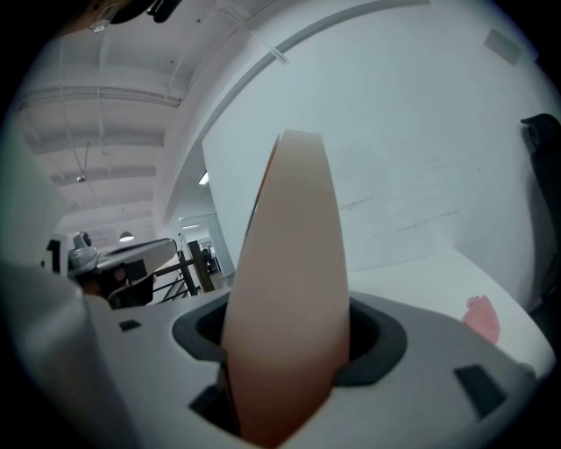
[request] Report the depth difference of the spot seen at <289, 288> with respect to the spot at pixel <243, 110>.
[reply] -26.3 inches
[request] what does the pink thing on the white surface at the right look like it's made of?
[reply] It's hard to tell for sure, but it looks like something soft, such as fabric or rubber.
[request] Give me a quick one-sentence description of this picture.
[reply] A wide-angle wrist camera view shows a pale tapered gripper finger in the middle, a white surface with a pink object on the right, and a white room with exposed ceiling beams behind.
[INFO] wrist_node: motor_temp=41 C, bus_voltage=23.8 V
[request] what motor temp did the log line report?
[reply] The log reported a motor temp of 41 C.
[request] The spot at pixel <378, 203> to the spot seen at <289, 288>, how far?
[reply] 20.9 inches
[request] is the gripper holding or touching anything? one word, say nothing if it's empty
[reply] Nothing
